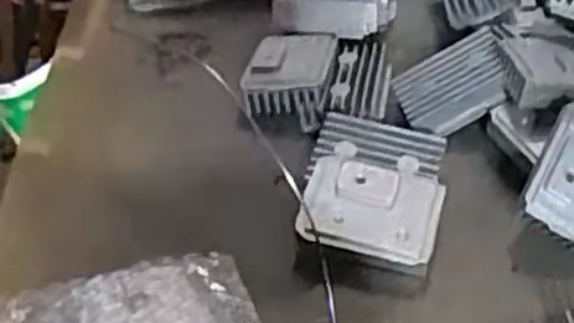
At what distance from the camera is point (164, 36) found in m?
0.389

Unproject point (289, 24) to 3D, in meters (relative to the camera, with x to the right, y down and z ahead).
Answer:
(0.002, -0.057, 0.361)

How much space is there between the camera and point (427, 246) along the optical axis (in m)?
0.272

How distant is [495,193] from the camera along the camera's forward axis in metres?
0.309

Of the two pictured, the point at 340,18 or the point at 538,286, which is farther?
the point at 340,18

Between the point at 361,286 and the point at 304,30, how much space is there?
0.125 meters

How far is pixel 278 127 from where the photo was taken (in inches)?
13.30

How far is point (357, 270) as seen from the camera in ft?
0.914

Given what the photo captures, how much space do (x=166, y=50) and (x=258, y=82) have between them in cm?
6.4

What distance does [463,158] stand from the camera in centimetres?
32.5

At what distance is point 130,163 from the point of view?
1.093ft

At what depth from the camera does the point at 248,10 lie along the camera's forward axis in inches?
15.67

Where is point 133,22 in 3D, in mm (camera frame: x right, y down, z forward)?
(-69, -62, 397)

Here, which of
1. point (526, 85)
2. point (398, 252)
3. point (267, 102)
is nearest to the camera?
point (398, 252)

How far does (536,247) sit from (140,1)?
8.58 inches

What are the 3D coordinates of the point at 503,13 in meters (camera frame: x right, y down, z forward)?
(0.095, -0.065, 0.368)

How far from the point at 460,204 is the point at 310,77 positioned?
75 millimetres

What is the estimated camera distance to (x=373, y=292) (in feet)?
0.918

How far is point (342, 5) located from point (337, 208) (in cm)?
11.1

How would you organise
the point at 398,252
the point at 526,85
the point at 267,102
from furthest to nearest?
the point at 267,102 → the point at 526,85 → the point at 398,252

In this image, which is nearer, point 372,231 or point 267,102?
point 372,231

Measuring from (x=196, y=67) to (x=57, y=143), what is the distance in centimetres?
6.4
